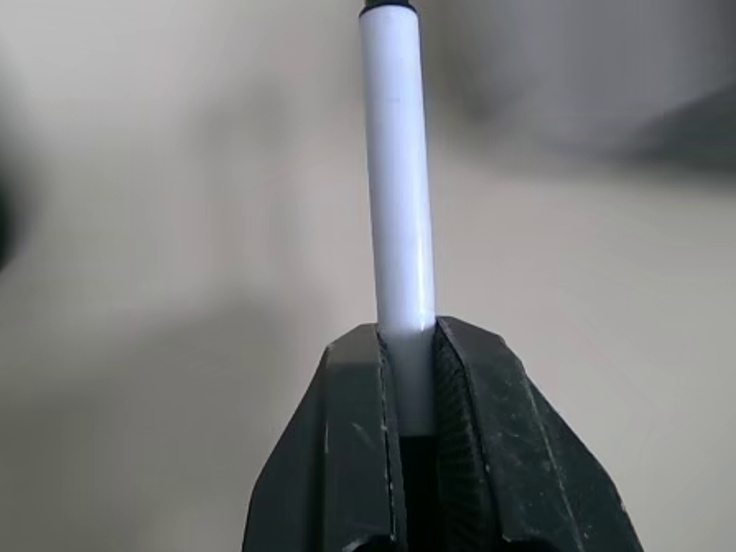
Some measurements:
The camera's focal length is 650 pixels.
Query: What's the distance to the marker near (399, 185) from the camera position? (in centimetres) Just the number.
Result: 9.3
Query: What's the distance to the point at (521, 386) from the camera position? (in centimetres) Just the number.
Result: 7.4
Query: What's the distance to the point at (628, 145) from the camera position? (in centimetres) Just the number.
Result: 16.9
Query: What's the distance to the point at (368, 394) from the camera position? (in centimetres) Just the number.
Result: 7.3
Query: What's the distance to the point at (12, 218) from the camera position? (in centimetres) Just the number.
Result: 15.6
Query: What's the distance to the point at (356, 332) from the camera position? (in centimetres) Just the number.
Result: 9.1
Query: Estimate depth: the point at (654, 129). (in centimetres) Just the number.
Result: 17.8
